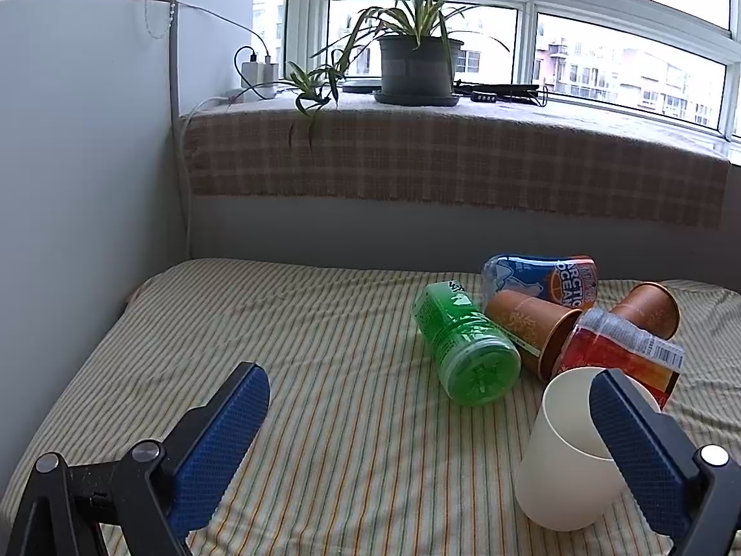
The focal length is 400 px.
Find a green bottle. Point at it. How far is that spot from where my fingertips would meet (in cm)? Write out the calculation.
Where the fingertips would meet: pixel (424, 363), depth ≈ 13.1 cm
Green bottle: pixel (476, 357), depth ≈ 28.9 cm
Ahead = object depth - fingertip depth = 28.9 - 13.1 = 15.8 cm
Right of the fingertips ≈ 3.8 cm
Down from the fingertips ≈ 3.9 cm
Total distance = √(ahead² + right² + down²) = √(15.8² + 3.8² + 3.9²) = 16.7 cm
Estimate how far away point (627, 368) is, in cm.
26.3
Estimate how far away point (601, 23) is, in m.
1.094
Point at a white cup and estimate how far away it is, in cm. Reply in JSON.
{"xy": [566, 477], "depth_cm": 18.1}
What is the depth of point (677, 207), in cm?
57.4
